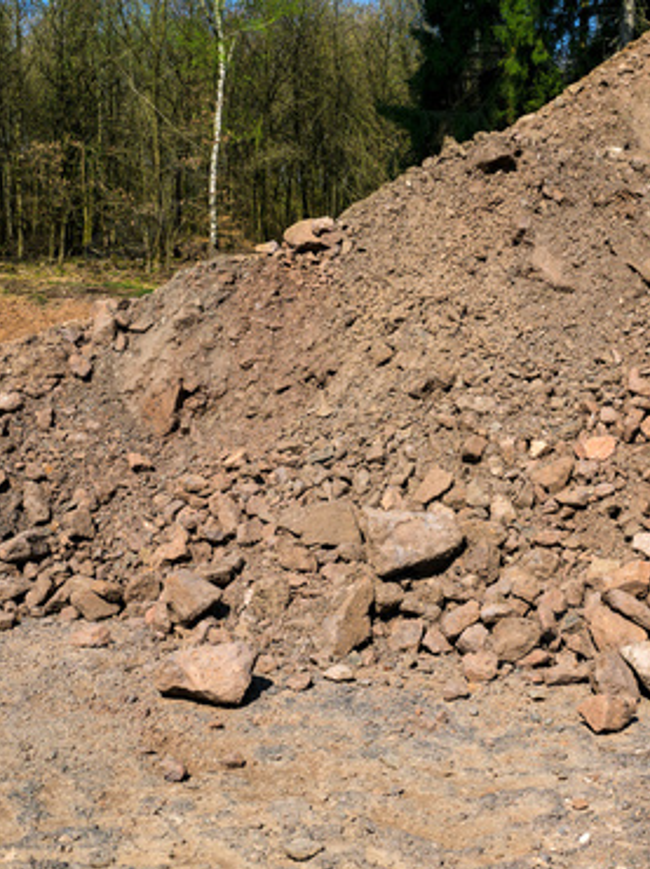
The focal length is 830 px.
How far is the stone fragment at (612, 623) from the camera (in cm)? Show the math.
Opposite edges: (588, 596), (645, 640)
Real size ≈ 37.9 cm
Size in the image = √((645 − 588)² + (640 − 596)²) = 72 px
Depth = focal length × real size ÷ size in the image = 830 × 37.9 ÷ 72 = 436.9 cm
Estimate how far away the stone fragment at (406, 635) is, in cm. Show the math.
Opposite edges: (388, 636), (423, 636)
Real size ≈ 19.1 cm
Size in the image = 423 − 388 = 35 px
Depth = focal length × real size ÷ size in the image = 830 × 19.1 ÷ 35 = 452.9 cm
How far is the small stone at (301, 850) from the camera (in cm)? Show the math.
Opposite edges: (283, 848), (323, 848)
Real size ≈ 14.6 cm
Size in the image = 323 − 283 = 40 px
Depth = focal length × real size ÷ size in the image = 830 × 14.6 ÷ 40 = 302.9 cm
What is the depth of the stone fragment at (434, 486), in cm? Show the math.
Opposite edges: (445, 469), (420, 504)
Real size ≈ 27.1 cm
Size in the image = √((445 − 420)² + (504 − 469)²) = 43 px
Depth = focal length × real size ÷ size in the image = 830 × 27.1 ÷ 43 = 523.1 cm
